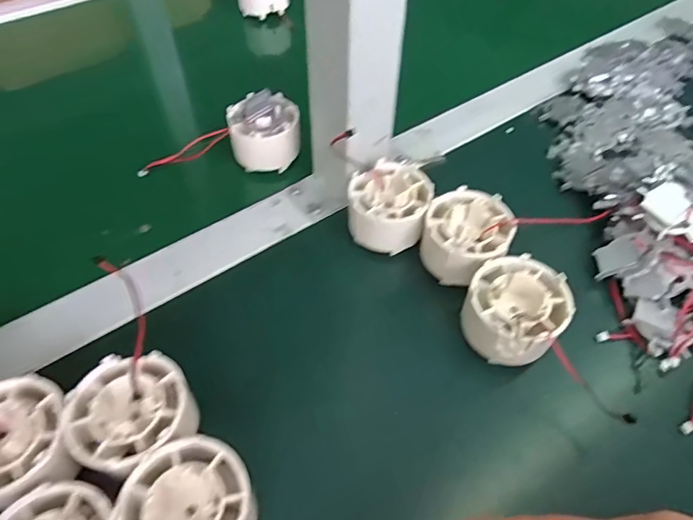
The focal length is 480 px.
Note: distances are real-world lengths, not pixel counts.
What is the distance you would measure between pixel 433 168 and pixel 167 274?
0.21 metres

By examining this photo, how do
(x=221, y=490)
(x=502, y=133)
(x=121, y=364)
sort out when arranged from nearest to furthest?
(x=221, y=490) < (x=121, y=364) < (x=502, y=133)

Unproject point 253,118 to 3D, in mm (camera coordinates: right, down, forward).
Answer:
(-68, -103, 350)

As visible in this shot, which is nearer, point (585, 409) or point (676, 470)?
point (676, 470)

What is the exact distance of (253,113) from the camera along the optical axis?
35.5cm

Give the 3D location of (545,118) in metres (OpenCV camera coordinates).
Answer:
(0.169, -0.121, 0.409)

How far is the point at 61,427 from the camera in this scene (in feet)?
0.69

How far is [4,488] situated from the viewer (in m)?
0.20

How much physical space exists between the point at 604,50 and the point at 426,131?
8.71 inches

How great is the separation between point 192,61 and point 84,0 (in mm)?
145

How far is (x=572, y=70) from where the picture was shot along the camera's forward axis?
1.440ft

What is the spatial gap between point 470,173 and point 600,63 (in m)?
0.18

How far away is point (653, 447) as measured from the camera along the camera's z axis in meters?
0.25

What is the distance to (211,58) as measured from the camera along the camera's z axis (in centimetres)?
67.1

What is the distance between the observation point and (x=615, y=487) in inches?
10.07

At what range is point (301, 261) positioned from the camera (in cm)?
31.8

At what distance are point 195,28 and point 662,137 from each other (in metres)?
0.57

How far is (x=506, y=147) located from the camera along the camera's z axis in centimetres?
39.4

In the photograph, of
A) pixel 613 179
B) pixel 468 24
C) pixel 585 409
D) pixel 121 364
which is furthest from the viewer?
pixel 468 24

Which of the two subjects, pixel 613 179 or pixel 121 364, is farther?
pixel 613 179

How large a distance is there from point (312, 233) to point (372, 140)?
0.241ft

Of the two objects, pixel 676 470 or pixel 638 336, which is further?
pixel 638 336

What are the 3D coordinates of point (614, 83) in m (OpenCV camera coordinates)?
(0.233, -0.153, 0.418)
